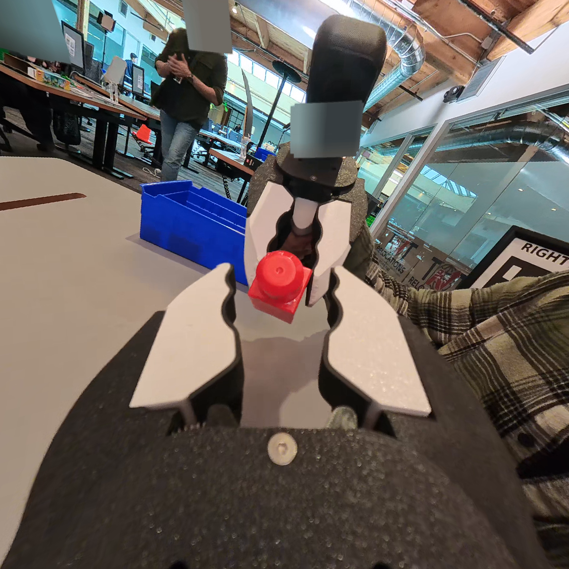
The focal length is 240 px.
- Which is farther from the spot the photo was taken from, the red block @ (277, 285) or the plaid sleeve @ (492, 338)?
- The plaid sleeve is the more distant one.
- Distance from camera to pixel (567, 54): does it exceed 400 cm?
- no
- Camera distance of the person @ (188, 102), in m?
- Maybe 2.118 m.
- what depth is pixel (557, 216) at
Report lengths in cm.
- Pixel (557, 216) sits about 260.7 cm away.
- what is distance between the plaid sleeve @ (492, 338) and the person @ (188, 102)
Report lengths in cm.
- About 271.5 cm, straight-line.
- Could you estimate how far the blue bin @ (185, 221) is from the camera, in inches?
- It's 17.1 in away.
